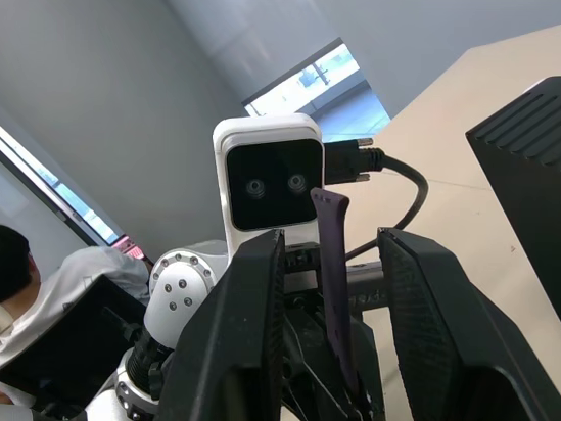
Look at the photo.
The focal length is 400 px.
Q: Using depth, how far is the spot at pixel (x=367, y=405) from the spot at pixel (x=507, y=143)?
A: They're about 153 millimeters apart.
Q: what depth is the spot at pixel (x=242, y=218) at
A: Somewhere near 179 millimeters.
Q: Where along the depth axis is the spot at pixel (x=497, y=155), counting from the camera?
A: Approximately 200 millimeters.
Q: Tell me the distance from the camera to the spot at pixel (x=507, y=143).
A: I'd say 189 millimeters.
